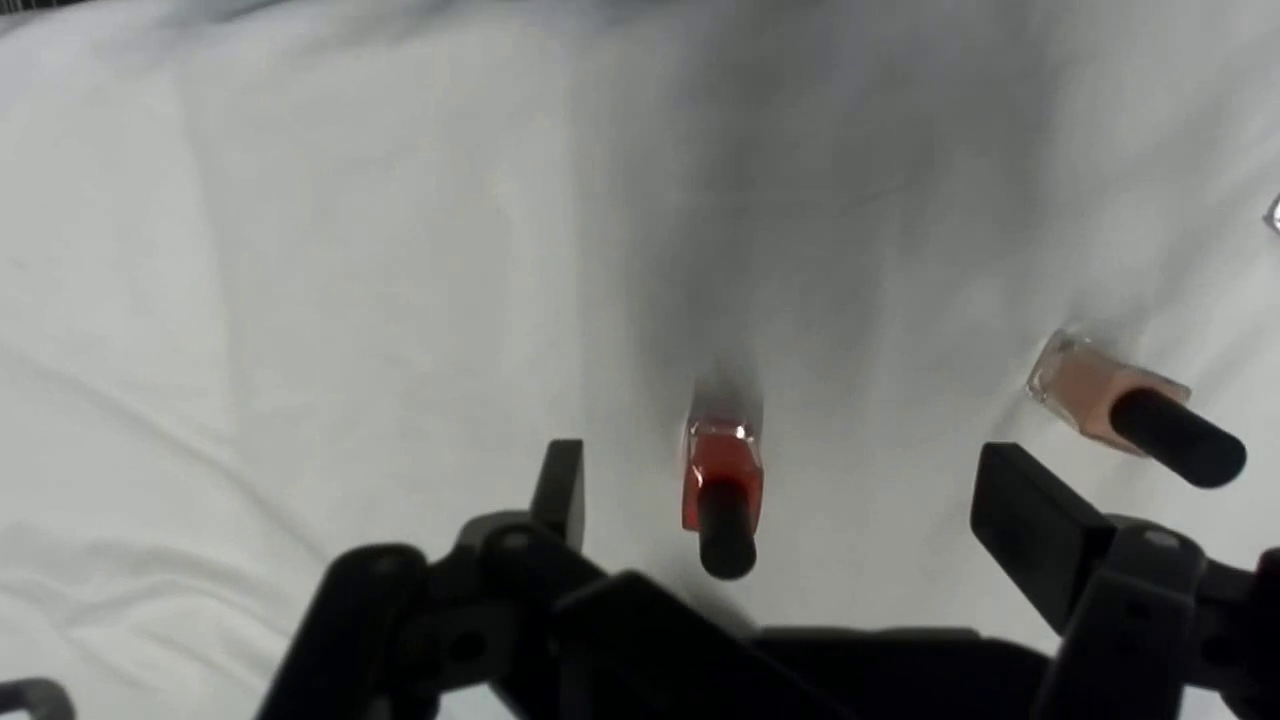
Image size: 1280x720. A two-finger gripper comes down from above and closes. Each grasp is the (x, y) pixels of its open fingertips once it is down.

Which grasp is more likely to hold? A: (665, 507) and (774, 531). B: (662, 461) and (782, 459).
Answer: A

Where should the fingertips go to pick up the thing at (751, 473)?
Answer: [[663, 502], [781, 501]]

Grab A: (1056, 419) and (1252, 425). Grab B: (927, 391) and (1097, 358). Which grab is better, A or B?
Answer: A

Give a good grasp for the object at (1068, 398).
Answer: [[1114, 339], [1192, 499]]

